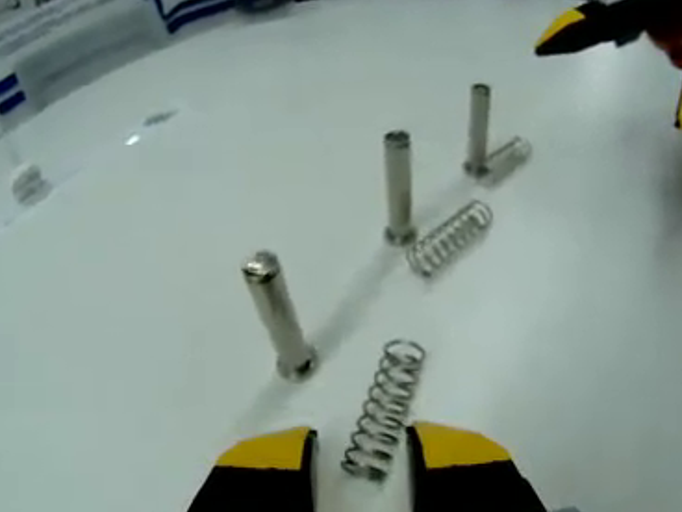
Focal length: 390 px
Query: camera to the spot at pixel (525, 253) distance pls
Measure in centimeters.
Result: 18.2
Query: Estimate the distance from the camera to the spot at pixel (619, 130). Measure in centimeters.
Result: 26.8
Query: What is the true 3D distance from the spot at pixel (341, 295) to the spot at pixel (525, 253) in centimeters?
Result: 9.4
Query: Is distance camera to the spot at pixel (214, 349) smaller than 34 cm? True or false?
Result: true
